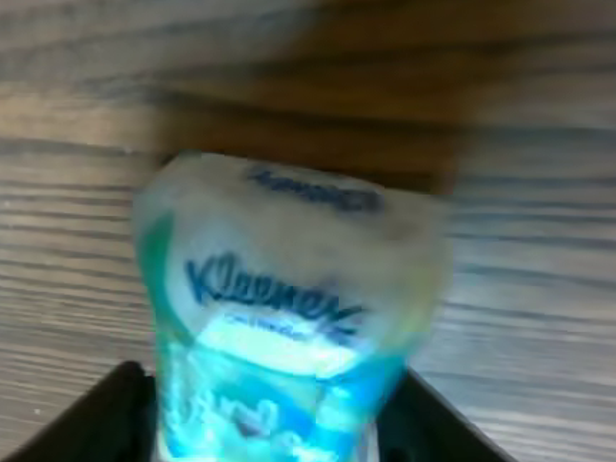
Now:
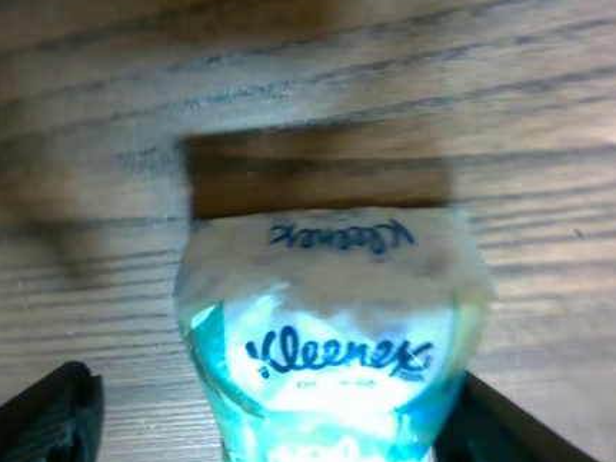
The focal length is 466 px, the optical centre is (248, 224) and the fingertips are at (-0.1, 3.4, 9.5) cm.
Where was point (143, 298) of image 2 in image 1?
[108, 236]
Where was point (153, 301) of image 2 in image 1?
[117, 241]
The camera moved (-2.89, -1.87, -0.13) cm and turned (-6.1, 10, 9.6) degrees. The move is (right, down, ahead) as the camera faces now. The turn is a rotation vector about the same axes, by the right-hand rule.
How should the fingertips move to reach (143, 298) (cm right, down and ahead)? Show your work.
Match in image 1: (108, 236)
Lens distortion: small
Without the rotation = (108, 236) rotated by (6.1, -10, -9.6) degrees = (14, 218)
Disparity in x = 14 − 143 = -129 px
Pixels from centre = 14 − 248 = -234 px
Depth = (focal length × move right − pixels from centre × move ahead) / disparity = (466 × (-2.89) − (-234) × (-0.13)) / (-129) = (-1346.74 − 30.42) / (-129) = -1377.16 / (-129) = 10.7 cm
Right of the camera = (x − centre x) × depth / focal length = (143 − 248) × 10.7 / 466 = -2.4 cm
Down from the camera = (y − centre y) × depth / focal length = (298 − 224) × 10.7 / 466 = 1.7 cm
Offset = (right, down, depth) − fingertips = (-2.4, 1.7, 10.7) − (-0.1, 3.4, 9.5) = (-2.3, -1.7, 1.2) cm
Between the fingers? no
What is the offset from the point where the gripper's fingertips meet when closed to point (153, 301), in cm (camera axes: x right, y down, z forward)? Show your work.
Match in image 1: (117, 241)
Lens distortion: small
Without the rotation = (117, 241) rotated by (6.1, -10, -9.6) degrees = (25, 221)
Disparity in x = 25 − 153 = -128 px
Pixels from centre = 25 − 248 = -223 px
Depth = (focal length × move right − pixels from centre × move ahead) / disparity = (466 × (-2.89) − (-223) × (-0.13)) / (-128) = (-1346.74 − 28.99) / (-128) = -1375.73 / (-128) = 10.7 cm
Right of the camera = (x − centre x) × depth / focal length = (153 − 248) × 10.7 / 466 = -2.2 cm
Down from the camera = (y − centre y) × depth / focal length = (301 − 224) × 10.7 / 466 = 1.8 cm
Offset = (right, down, depth) − fingertips = (-2.2, 1.8, 10.7) − (-0.1, 3.4, 9.5) = (-2.1, -1.6, 1.2) cm
Between the fingers? no
